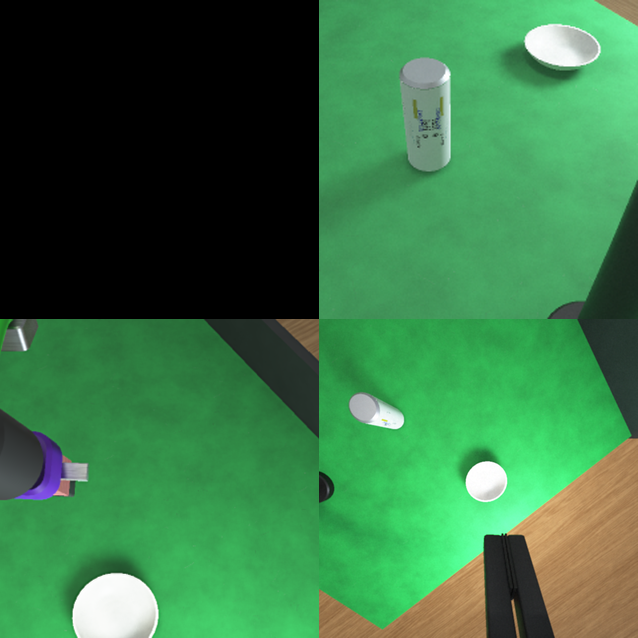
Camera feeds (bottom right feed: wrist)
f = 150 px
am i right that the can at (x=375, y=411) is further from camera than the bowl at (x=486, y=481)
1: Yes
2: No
2
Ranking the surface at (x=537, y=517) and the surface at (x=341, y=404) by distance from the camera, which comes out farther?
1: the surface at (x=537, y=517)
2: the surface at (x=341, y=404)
1
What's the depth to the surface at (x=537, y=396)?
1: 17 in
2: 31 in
1
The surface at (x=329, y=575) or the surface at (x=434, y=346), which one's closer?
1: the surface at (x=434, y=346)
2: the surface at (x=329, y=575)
1
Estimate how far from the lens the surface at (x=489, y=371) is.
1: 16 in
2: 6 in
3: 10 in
1
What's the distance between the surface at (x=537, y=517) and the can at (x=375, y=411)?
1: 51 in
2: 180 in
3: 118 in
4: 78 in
1
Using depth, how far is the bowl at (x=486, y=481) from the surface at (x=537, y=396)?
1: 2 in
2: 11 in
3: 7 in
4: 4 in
2
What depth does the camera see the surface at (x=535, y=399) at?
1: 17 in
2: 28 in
1
